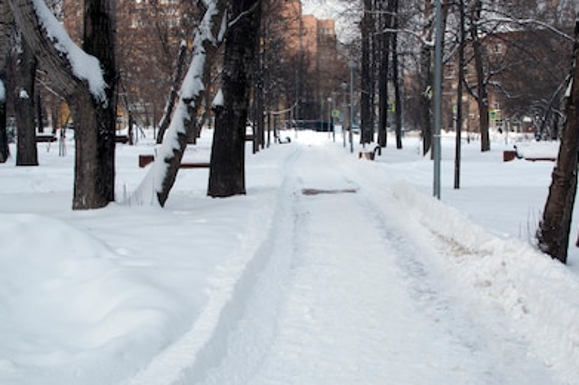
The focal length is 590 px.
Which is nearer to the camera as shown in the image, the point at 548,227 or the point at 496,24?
the point at 548,227

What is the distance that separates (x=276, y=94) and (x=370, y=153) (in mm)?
30093

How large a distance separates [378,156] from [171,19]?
13389 millimetres

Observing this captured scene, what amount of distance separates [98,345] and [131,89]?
5297 cm

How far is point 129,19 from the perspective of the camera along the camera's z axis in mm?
34437

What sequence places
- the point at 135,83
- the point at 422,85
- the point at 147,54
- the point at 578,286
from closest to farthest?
the point at 578,286 < the point at 422,85 < the point at 147,54 < the point at 135,83

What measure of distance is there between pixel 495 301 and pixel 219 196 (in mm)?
7672

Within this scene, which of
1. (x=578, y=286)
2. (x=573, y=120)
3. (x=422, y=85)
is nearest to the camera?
(x=578, y=286)

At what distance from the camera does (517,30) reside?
23086 mm

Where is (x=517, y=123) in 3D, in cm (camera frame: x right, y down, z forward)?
(2636, -797, 6692)

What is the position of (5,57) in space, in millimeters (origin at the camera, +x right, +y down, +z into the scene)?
(-9244, -4430, 19910)

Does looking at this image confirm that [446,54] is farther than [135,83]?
No

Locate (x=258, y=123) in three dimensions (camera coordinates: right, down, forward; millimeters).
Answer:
(-1868, -4226, 36426)

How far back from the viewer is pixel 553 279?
513cm

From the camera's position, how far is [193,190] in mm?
13906

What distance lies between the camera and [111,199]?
31.9ft

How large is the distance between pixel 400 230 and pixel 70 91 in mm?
5348

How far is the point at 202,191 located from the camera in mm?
13562

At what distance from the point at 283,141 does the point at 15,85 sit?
113ft

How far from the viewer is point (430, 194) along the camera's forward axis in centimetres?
1216

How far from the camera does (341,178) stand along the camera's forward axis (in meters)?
18.9

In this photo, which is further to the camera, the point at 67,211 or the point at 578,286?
the point at 67,211

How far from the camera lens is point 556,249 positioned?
6.27m
